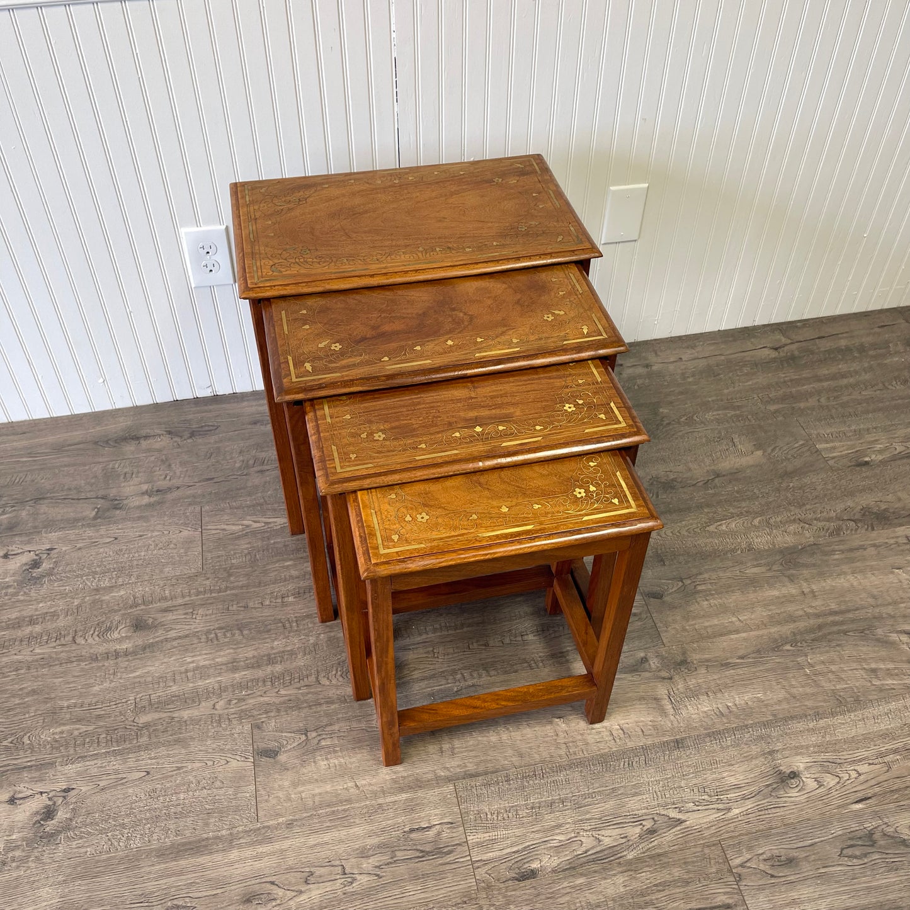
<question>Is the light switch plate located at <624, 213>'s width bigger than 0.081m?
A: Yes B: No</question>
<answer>B</answer>
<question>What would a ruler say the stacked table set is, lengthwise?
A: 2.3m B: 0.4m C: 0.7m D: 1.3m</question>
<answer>C</answer>
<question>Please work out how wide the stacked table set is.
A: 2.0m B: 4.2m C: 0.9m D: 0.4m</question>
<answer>D</answer>
